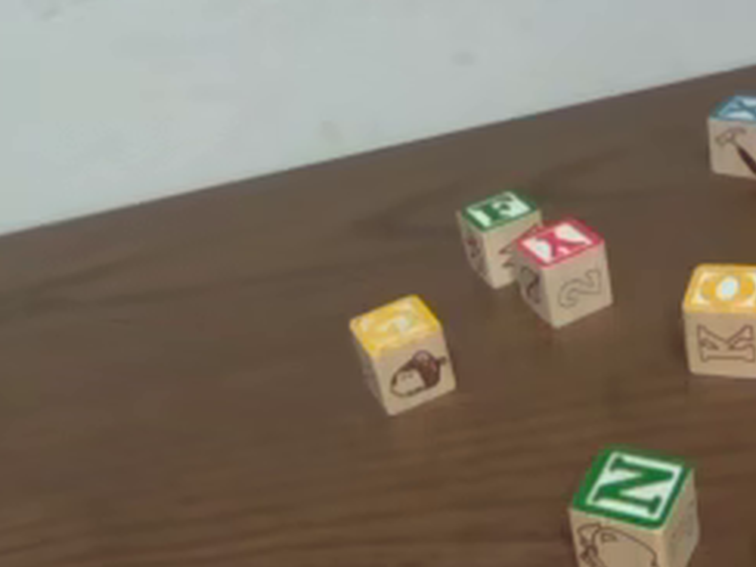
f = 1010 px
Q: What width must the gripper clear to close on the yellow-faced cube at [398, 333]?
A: Best guess: 3.2 cm.
